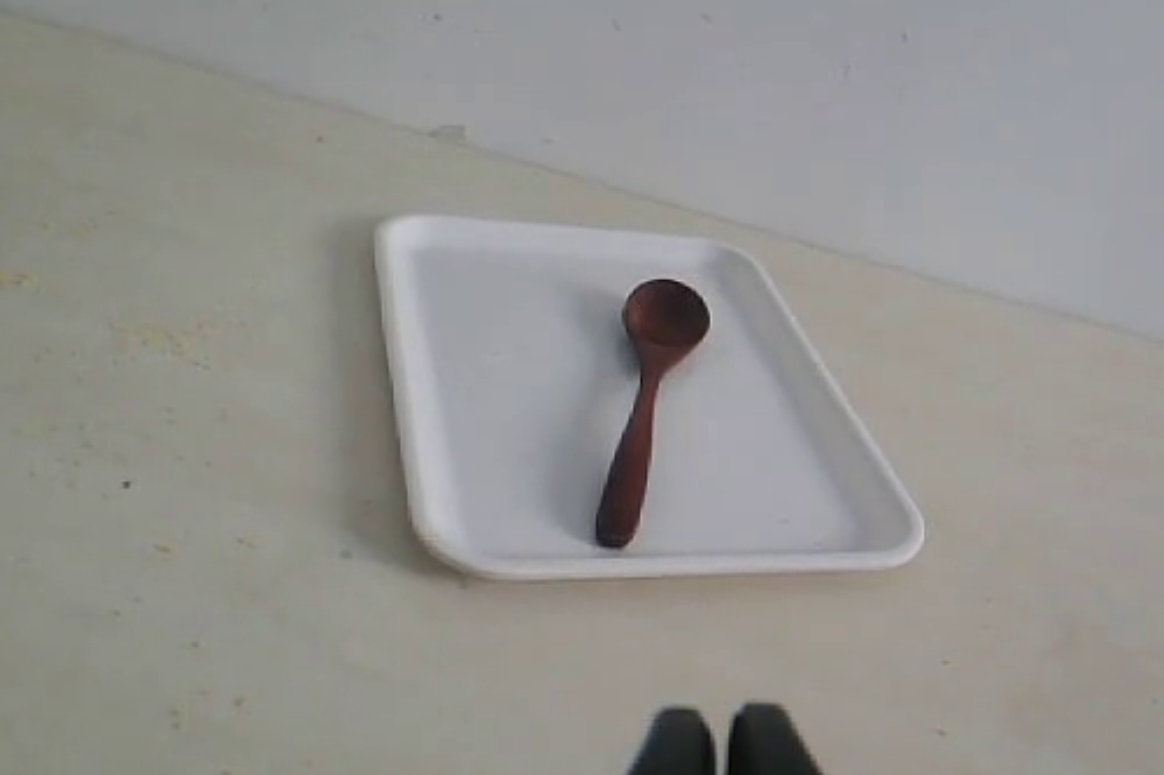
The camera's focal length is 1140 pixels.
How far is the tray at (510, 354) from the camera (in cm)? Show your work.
Real size ≈ 19.5 cm
Edges: (396, 400), (836, 388)
Apparent size = √((836 - 396)² + (400 - 388)²) = 440 px
Distance = focal length · real size / apparent size = 1140 · 19.5 / 440 = 50.5 cm
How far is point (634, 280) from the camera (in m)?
0.581
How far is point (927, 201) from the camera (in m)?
0.643
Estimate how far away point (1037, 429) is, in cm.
55.6
